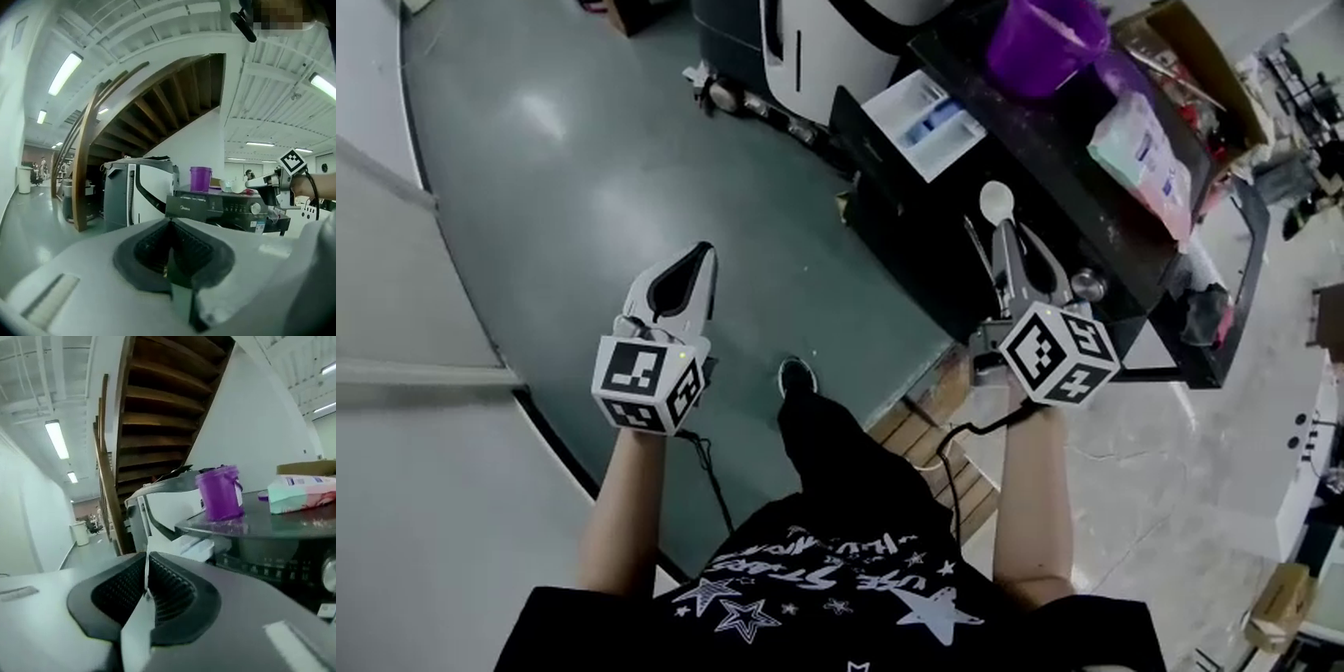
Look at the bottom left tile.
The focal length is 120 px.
I want to know how far point x=61, y=555 is from the camera. Measure in meters. Roughly is fine. Number only. Answer: 2.0
Which of the wooden staircase at x=159, y=393 and point x=159, y=471 is the camera farther from? Answer: point x=159, y=471
What depth does the camera see point x=225, y=514 at (meters)? Roughly is fine. Number only. Answer: 0.4
I'm wondering how far the wooden staircase at x=159, y=393 is from point x=120, y=523. Measure in meters. Roughly is fine. Number only. Answer: 1.7
From the camera, how far is point x=205, y=391 (meters)? Roughly is fine. Number only. Answer: 1.2
